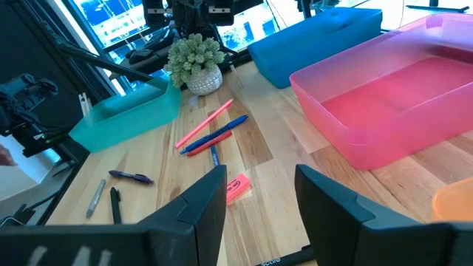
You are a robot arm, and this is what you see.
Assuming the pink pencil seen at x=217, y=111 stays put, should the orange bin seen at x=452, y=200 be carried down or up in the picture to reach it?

Up

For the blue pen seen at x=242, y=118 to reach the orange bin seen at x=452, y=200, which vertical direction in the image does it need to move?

Down

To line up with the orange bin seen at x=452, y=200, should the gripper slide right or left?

Right

